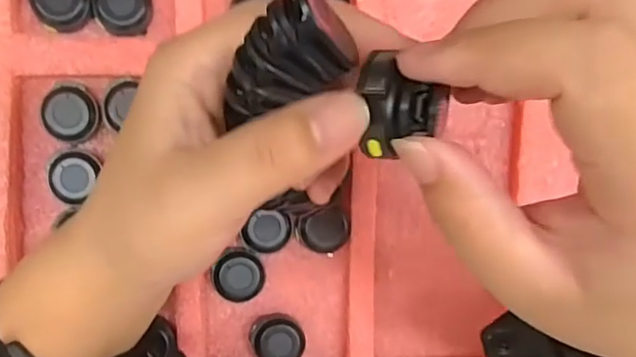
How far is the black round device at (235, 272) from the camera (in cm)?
31.1
